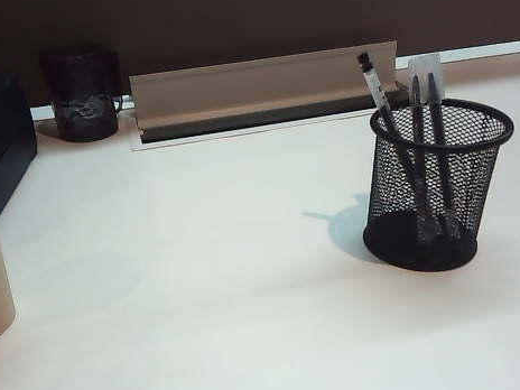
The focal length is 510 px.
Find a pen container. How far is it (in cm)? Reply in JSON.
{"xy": [434, 163], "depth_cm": 32.2}
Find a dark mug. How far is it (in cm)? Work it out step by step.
Pixel: (80, 72)
Edge pixels: (75, 45), (94, 139)
Apparent size = sqrt((94 - 75)^2 + (139 - 45)^2) = 96 px
Real size ≈ 11.0 cm
Depth = focal length * real size / apparent size = 510 * 11.0 / 96 = 58.4 cm
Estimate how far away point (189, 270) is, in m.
0.39
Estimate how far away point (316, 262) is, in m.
0.39
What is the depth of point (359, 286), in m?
0.36
